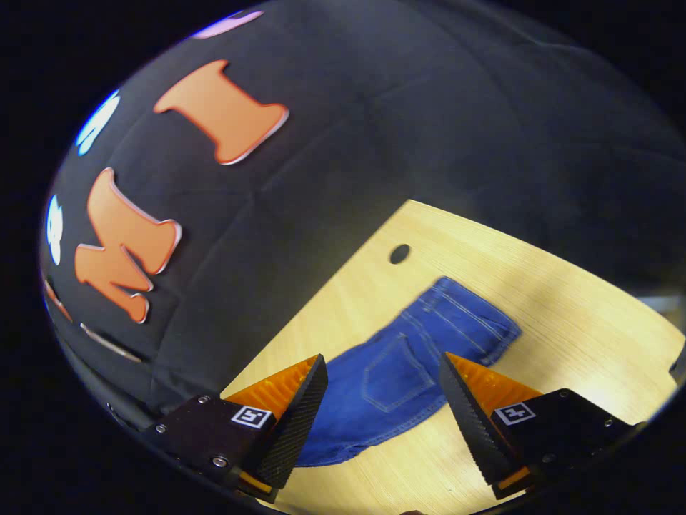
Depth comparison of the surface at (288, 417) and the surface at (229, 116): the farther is the surface at (229, 116).
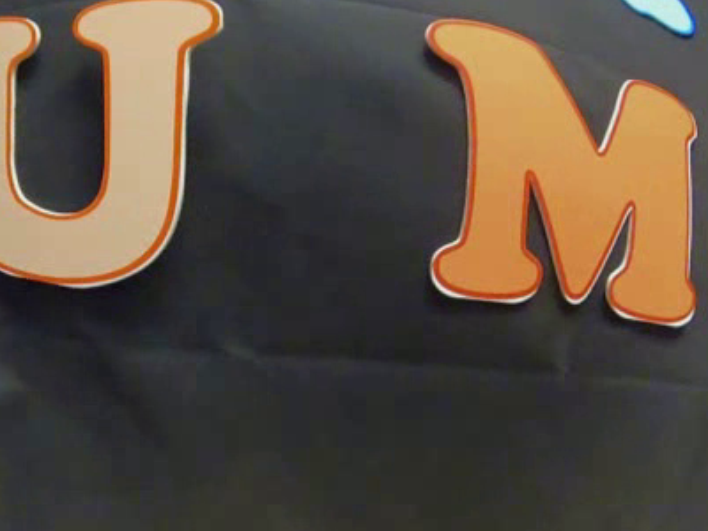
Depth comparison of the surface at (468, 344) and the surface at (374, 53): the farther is the surface at (468, 344).
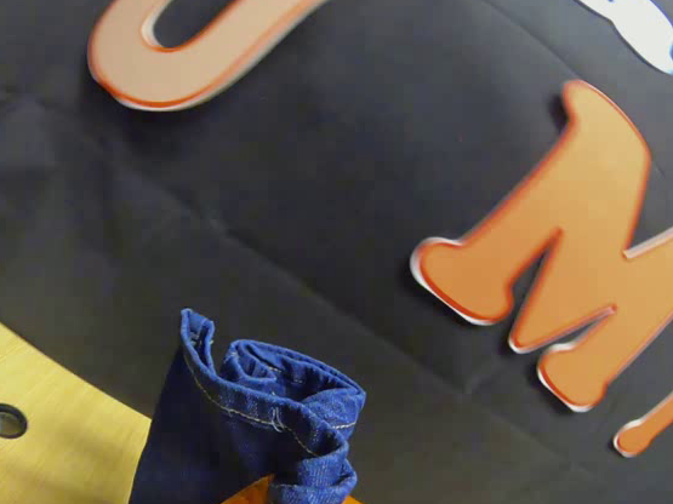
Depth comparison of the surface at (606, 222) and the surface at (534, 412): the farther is the surface at (534, 412).
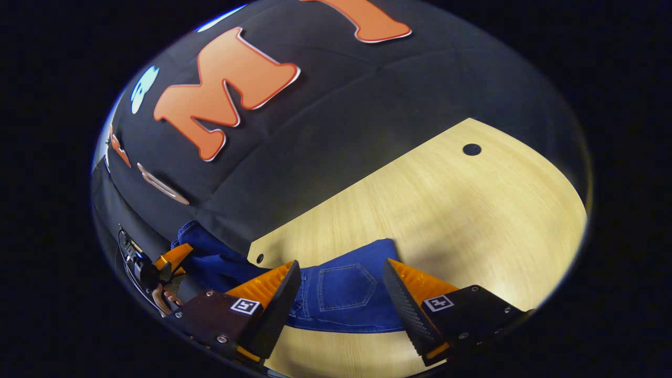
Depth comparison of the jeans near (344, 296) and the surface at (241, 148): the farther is the surface at (241, 148).
